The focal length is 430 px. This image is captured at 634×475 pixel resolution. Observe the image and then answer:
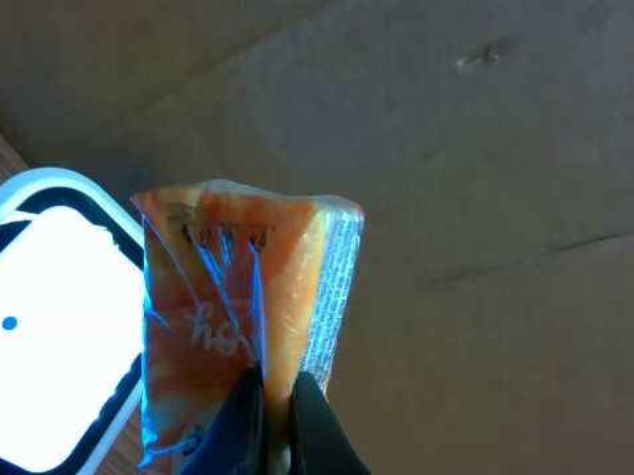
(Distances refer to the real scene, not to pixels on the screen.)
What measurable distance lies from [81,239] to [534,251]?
195mm

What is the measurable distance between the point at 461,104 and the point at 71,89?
186 millimetres

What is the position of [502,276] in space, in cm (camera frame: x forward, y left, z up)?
(22.0, -9.1, -1.9)

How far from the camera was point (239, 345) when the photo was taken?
0.10 meters

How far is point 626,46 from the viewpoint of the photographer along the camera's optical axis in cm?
16.2

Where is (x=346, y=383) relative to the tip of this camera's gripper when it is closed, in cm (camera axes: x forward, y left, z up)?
(18.6, -2.7, -6.0)

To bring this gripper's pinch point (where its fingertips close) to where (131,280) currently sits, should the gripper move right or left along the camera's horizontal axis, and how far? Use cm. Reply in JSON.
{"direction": "left", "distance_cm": 6.1}

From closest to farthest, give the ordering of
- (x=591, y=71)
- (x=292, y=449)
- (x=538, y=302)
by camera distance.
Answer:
(x=292, y=449)
(x=591, y=71)
(x=538, y=302)

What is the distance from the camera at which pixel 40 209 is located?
0.431 ft

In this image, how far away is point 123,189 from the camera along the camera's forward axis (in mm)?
230

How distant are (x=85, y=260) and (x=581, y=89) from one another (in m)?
0.19

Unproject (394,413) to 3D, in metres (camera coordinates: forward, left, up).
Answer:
(0.287, -0.050, -0.116)

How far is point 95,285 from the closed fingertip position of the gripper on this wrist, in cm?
8.7

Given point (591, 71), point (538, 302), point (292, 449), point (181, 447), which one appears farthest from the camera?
point (538, 302)

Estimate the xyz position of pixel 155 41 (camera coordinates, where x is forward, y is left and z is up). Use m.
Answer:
(0.189, 0.074, 0.089)

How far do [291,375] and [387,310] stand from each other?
0.541ft

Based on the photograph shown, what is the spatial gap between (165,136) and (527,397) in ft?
0.82

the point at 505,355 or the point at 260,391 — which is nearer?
the point at 260,391

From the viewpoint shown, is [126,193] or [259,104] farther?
[126,193]

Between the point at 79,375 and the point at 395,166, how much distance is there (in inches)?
6.04

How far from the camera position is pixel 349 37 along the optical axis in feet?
0.57

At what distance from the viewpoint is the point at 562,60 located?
16.7 cm

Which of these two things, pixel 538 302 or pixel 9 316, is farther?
pixel 538 302

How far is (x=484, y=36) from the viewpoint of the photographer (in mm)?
167

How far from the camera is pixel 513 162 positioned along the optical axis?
19.0 cm

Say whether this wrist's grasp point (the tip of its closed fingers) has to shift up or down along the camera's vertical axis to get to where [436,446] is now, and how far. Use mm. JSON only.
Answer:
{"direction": "down", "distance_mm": 107}

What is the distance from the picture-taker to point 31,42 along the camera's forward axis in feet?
0.64
